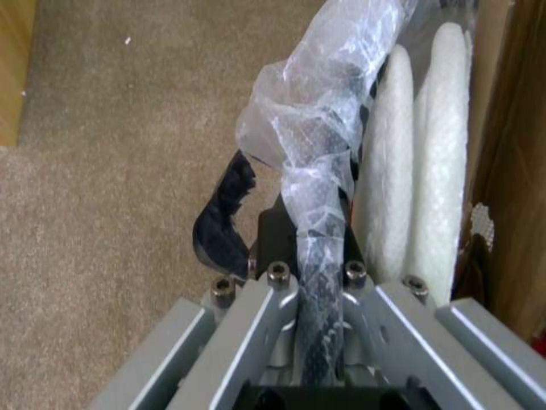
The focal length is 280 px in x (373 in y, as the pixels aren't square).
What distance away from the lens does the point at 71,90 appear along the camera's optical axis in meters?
0.444

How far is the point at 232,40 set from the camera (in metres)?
0.558

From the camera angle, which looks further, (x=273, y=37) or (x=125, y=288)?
(x=273, y=37)

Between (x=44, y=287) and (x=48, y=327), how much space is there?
0.039m

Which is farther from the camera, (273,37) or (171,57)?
(273,37)

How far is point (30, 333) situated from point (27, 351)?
16 millimetres

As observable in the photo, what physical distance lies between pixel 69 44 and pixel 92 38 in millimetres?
36

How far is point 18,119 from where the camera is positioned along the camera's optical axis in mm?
405

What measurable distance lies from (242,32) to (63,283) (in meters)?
0.460

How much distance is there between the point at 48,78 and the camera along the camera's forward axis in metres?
0.440

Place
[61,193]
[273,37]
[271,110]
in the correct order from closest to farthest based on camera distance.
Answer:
[271,110], [61,193], [273,37]

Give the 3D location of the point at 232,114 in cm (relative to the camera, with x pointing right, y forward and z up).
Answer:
(-7.2, 50.6, 12.7)

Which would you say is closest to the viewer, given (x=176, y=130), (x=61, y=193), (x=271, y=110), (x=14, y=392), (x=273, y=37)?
(x=271, y=110)

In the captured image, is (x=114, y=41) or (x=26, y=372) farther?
(x=114, y=41)

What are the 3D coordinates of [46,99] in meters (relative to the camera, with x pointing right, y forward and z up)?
(-0.355, 0.429, 0.127)

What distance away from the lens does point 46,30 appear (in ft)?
1.521

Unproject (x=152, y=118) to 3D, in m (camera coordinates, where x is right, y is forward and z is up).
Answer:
(-0.201, 0.465, 0.113)

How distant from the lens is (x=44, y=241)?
0.371 metres

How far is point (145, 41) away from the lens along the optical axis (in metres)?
0.506

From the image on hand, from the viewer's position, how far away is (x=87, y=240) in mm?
385

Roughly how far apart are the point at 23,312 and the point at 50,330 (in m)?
0.037

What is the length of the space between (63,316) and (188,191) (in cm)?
20.5

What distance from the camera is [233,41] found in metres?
0.558
